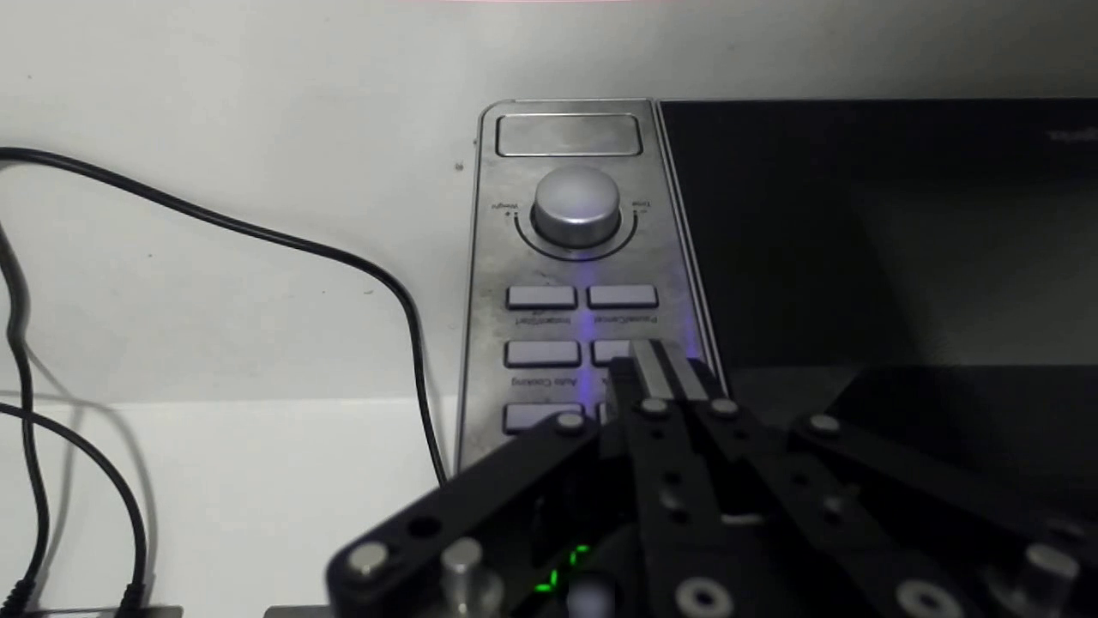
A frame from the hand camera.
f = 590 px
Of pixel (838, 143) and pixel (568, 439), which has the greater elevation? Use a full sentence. The one that's higher is pixel (568, 439).
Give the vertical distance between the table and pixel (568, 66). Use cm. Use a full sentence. Relative to the table, the height of pixel (568, 66) is 0.0 centimetres.
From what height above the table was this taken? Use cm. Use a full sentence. The camera is 24.5 centimetres above the table.
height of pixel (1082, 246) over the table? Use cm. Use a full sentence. Pixel (1082, 246) is 10.3 centimetres above the table.
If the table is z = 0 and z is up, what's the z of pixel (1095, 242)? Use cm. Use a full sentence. Relative to the table, the height of pixel (1095, 242) is 10.0 centimetres.
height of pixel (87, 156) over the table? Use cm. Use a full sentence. Measured up from the table, pixel (87, 156) is at 0.0 centimetres.
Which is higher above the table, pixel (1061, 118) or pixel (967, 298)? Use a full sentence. The one that's higher is pixel (967, 298).
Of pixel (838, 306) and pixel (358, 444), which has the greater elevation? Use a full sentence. The one that's higher is pixel (838, 306).
